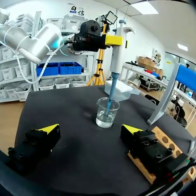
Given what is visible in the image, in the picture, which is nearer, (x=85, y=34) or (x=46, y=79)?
(x=85, y=34)

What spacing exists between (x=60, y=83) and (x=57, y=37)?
1647mm

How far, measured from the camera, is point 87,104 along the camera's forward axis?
0.37 metres

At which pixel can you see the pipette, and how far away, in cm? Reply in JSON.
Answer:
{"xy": [116, 49], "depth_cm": 18.1}

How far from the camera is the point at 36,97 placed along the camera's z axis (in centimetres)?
34.8

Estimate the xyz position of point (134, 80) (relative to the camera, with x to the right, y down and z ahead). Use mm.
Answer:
(1294, -612, 2799)

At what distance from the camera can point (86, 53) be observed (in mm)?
1433

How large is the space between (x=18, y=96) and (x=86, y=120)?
163.1 cm

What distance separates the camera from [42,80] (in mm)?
1594

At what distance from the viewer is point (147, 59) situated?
2.64 m

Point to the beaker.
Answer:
[107,113]

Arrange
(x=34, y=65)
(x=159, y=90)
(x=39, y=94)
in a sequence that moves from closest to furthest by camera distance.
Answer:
(x=39, y=94)
(x=34, y=65)
(x=159, y=90)

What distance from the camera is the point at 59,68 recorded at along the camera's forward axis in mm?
1366

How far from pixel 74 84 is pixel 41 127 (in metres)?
1.56

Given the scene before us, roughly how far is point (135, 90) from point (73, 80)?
1.74 meters

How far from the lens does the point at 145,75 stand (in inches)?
67.06

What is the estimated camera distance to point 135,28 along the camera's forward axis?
2.15 m

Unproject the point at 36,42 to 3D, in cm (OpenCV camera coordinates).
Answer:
(-21.6, -20.0, 20.0)
